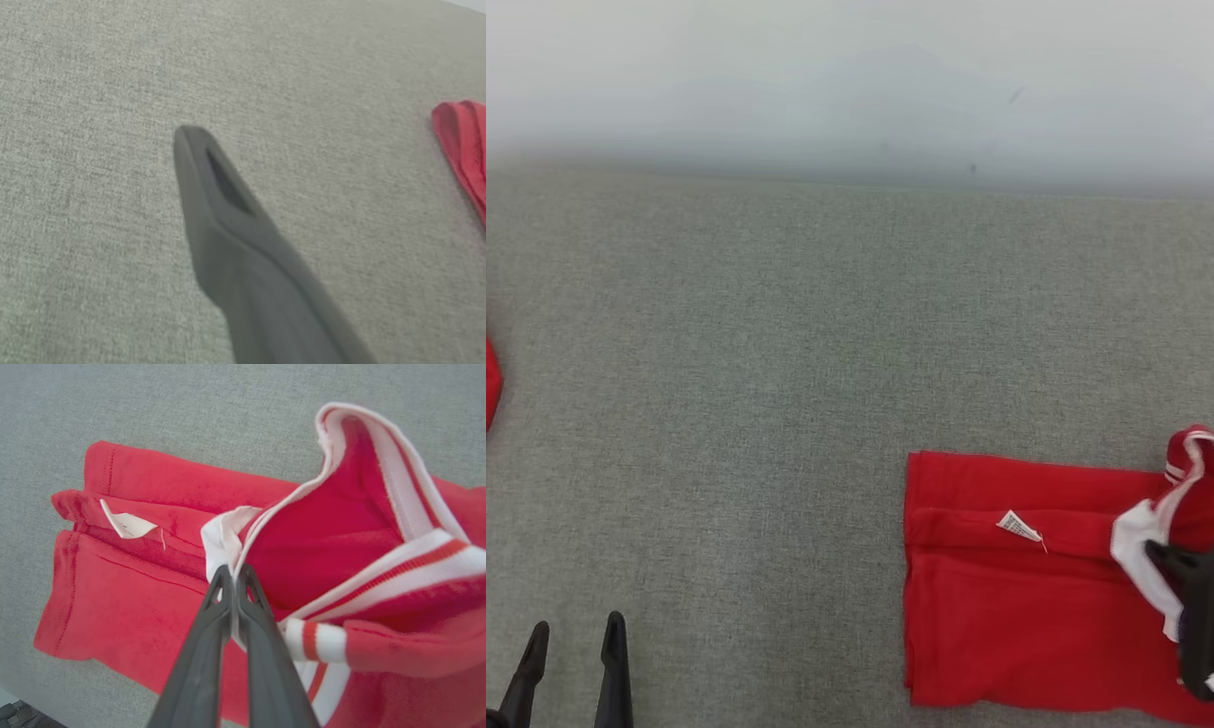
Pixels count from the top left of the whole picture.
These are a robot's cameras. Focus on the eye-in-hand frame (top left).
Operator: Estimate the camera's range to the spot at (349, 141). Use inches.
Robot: 10.6 in.
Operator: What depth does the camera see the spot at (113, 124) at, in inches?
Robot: 8.4 in.
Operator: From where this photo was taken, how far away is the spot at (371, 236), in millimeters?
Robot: 239 mm.
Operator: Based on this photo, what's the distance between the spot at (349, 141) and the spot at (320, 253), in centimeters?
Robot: 6.9 cm.
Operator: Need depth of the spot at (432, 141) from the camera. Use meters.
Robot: 0.300 m.
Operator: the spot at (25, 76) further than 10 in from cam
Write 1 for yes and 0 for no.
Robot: 0
